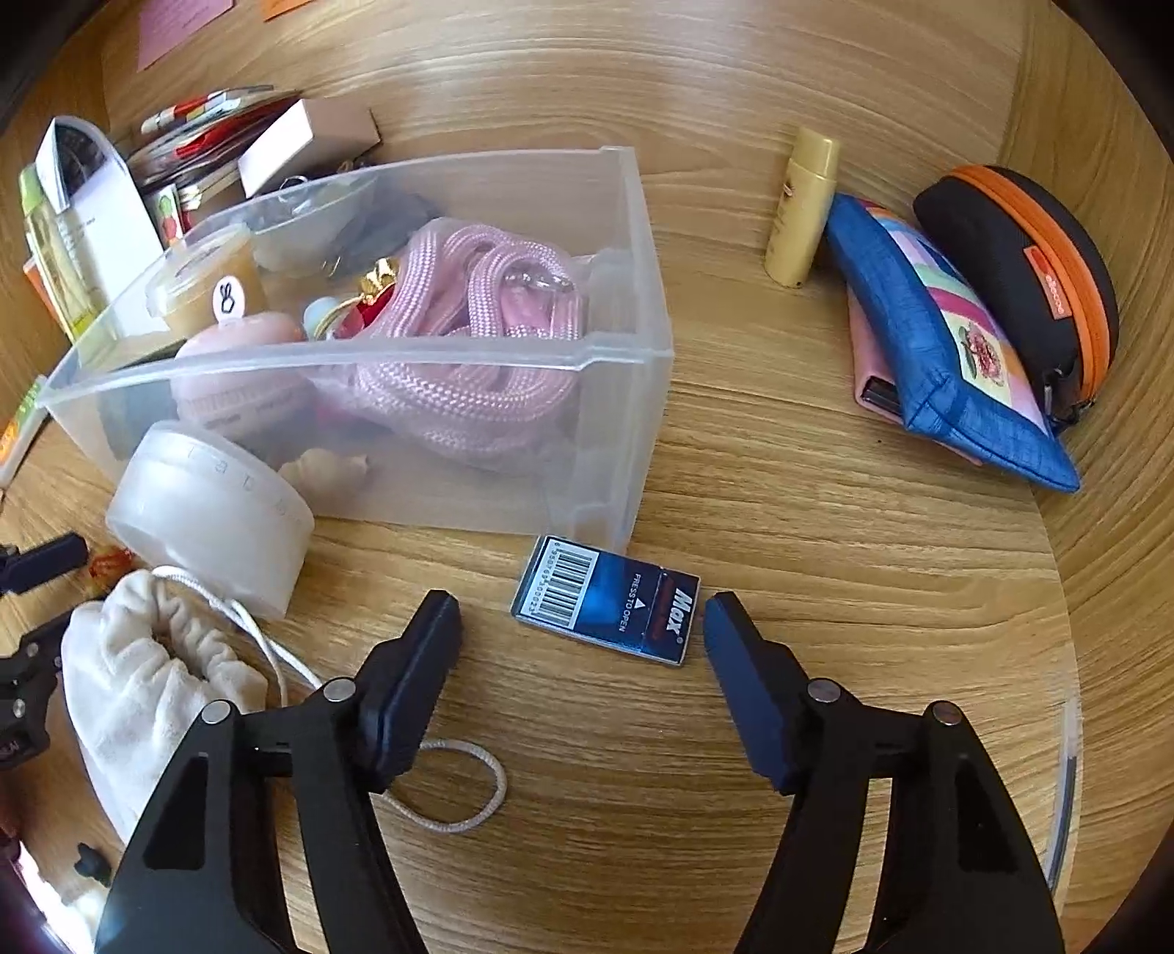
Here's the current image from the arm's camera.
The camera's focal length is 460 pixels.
Reading across the image the way English is read, which one comes later, the blue pouch or the white round jar?

the blue pouch

To nest the yellow tube onto the white round jar, which horizontal direction must the yellow tube move as the camera sees it: right or left?

left

To get the white round jar sharp after focusing on the yellow tube, would the focus have to move farther out?

no

If you read the image row by row starting at the top edge, which of the yellow tube or the white round jar comes up first?

the yellow tube

A helper must lay a rope straight from the camera to one object. Which requires the shortest rope, the blue pouch or the yellow tube?

the blue pouch

